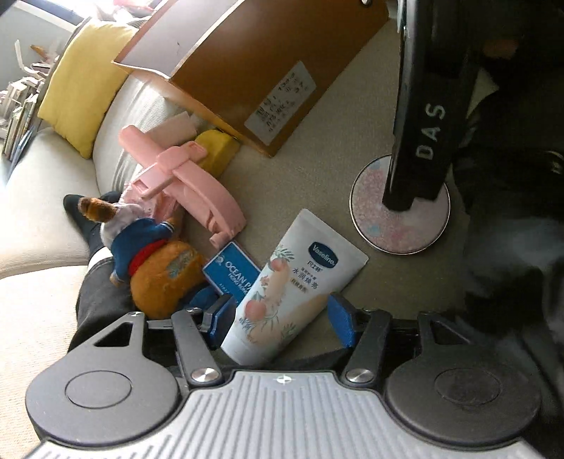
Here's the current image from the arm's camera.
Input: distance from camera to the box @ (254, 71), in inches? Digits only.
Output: 6
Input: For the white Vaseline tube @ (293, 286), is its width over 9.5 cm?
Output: No
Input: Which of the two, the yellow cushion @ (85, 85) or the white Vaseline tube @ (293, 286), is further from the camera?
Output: yellow cushion
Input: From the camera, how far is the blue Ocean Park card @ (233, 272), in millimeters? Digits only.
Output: 197
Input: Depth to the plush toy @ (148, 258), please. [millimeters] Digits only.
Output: 188
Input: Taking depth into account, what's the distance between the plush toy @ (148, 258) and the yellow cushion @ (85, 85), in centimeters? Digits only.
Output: 78
